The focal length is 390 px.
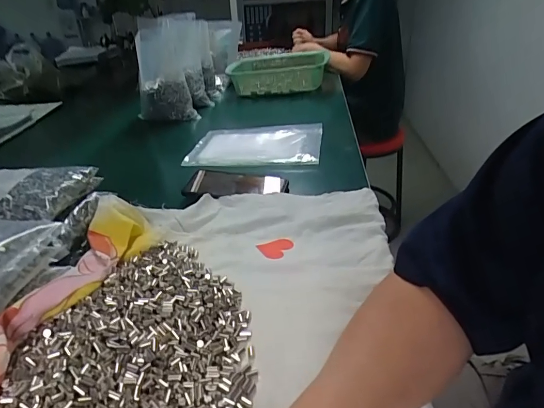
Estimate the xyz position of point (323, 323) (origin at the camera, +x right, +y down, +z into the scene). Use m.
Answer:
(0.051, 0.118, 0.393)

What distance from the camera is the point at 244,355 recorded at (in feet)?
1.188

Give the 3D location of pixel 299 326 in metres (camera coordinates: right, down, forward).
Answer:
(0.027, 0.122, 0.392)

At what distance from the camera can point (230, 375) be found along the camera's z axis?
1.130 feet

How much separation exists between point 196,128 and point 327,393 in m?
0.936

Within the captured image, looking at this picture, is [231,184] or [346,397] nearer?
[346,397]

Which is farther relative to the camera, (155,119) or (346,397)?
(155,119)

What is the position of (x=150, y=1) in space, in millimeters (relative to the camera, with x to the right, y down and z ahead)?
(-456, -760, 1467)

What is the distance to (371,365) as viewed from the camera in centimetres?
26.3

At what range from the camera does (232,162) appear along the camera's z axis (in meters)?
0.743

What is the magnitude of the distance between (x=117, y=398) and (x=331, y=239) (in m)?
0.305

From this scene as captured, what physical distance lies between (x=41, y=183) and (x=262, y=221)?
0.292 meters

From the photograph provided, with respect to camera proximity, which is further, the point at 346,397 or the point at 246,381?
the point at 246,381

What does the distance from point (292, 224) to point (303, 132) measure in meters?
0.326

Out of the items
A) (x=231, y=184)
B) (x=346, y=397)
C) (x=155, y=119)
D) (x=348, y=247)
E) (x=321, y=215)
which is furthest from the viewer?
(x=155, y=119)

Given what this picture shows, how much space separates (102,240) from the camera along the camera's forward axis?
501mm

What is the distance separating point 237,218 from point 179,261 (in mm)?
117

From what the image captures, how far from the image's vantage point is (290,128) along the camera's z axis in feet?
2.759

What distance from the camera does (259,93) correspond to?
3.738ft

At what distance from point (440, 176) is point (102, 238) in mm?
1570

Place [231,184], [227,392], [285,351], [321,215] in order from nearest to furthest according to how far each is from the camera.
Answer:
[227,392], [285,351], [321,215], [231,184]

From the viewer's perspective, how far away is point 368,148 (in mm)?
1494

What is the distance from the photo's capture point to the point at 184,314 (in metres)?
0.389
